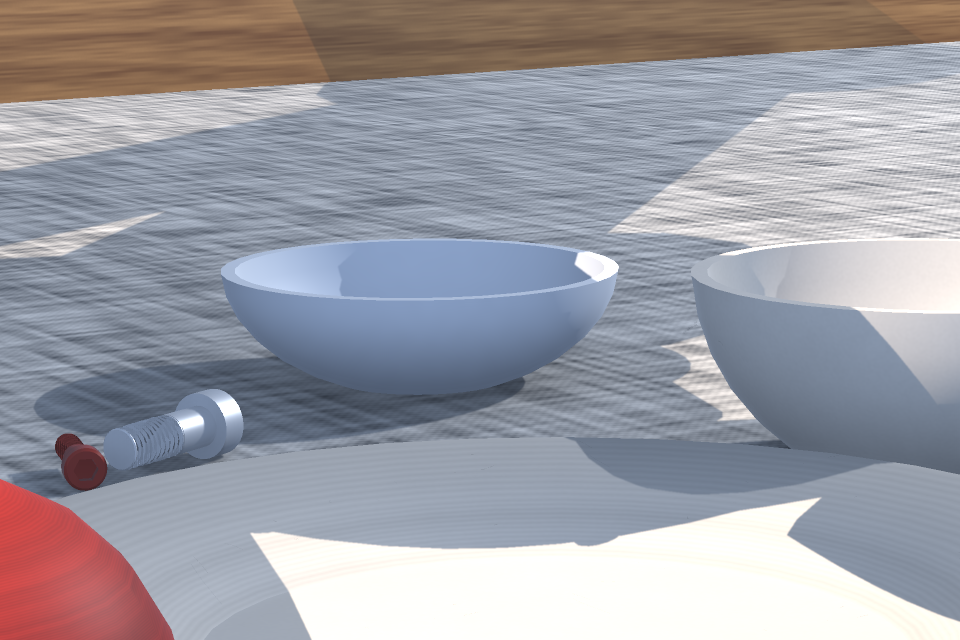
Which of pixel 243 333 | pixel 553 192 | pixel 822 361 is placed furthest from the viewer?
pixel 553 192

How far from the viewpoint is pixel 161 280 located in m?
0.740

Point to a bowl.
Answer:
[420, 327]

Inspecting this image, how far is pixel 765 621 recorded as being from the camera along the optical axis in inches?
16.12

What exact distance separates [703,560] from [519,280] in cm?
20.2

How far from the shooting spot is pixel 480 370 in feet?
1.900

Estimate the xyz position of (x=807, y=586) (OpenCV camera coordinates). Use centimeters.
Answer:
(4.9, 4.0, 42.8)

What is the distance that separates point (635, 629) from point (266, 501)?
0.238 feet

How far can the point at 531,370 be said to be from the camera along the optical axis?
593mm

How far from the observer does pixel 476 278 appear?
0.640 metres

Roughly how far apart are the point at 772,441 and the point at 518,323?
59 millimetres

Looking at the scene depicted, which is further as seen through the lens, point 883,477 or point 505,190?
point 505,190

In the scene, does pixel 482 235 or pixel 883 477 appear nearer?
pixel 883 477

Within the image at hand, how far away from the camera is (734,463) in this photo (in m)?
0.466

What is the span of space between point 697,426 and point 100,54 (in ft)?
2.321

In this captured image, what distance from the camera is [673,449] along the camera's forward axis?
1.552 feet

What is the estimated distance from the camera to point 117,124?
111.6 cm

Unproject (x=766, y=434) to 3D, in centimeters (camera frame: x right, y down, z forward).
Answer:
(5.5, 2.2, 55.2)
